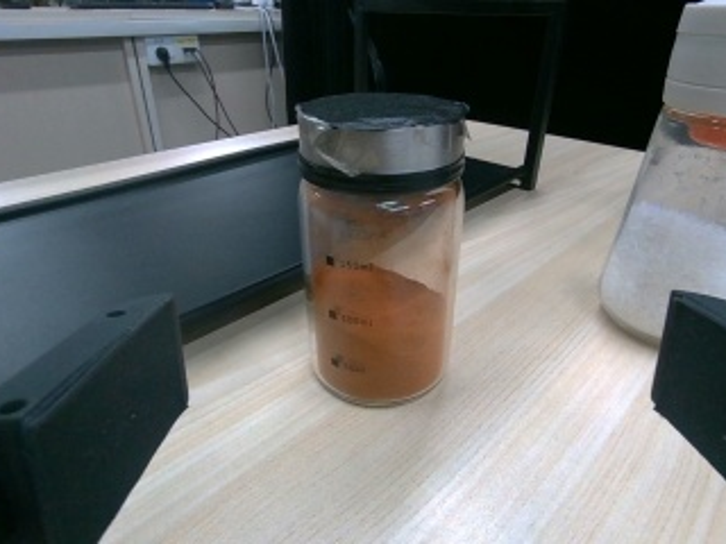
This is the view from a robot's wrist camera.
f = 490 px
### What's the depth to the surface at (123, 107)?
58.2 inches

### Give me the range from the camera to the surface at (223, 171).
15.9 inches

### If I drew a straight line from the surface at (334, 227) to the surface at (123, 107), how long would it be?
62.0 inches

